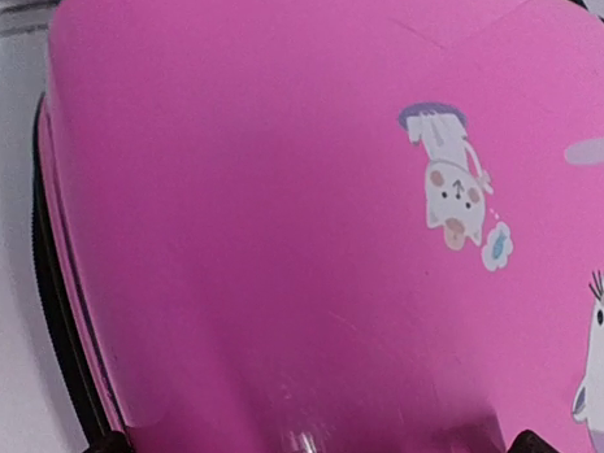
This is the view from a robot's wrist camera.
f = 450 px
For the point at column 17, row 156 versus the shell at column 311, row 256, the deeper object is the point at column 17, row 156.
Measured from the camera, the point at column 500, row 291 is 112 millimeters away.
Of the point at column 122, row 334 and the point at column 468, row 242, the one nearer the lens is the point at column 122, row 334.
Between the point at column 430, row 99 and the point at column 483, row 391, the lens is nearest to the point at column 483, row 391.
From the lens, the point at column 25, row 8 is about 274 millimeters away.
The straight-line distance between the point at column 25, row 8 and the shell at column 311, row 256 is 335 millimeters.
